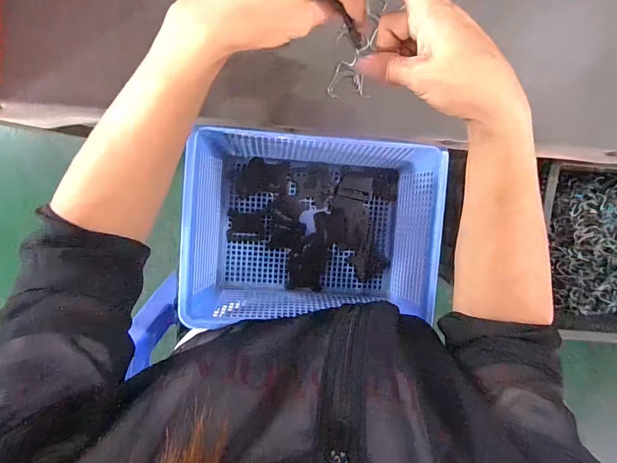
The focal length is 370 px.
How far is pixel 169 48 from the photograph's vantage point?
0.25 metres

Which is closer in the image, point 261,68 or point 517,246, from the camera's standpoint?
point 517,246

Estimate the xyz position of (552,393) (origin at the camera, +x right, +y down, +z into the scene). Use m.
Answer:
(0.182, 0.121, 0.273)

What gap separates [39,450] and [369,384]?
0.649ft

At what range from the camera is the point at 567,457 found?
0.757ft

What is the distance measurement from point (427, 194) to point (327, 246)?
0.518 feet

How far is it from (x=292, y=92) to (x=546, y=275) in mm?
295

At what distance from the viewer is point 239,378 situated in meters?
0.26

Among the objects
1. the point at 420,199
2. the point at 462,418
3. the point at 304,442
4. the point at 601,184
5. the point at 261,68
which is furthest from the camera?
the point at 601,184

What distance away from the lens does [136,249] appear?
30.5cm

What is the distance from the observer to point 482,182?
28.0cm

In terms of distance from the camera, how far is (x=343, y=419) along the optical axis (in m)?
0.24

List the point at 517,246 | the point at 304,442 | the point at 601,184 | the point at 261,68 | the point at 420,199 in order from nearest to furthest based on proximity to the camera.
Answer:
the point at 304,442 → the point at 517,246 → the point at 261,68 → the point at 420,199 → the point at 601,184

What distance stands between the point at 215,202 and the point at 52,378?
1.013 ft

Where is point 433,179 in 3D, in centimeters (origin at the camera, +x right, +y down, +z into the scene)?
(15.4, -6.5, 45.2)

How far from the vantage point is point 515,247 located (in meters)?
0.29

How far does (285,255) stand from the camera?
0.53m

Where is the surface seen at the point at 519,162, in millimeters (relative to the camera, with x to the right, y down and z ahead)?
(150, -49, 260)

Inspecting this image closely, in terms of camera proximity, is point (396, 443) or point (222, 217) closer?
point (396, 443)

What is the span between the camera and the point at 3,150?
105.8 centimetres

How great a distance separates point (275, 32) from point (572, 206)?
514 millimetres

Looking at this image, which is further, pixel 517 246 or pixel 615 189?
pixel 615 189

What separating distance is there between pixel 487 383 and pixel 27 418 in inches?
11.78
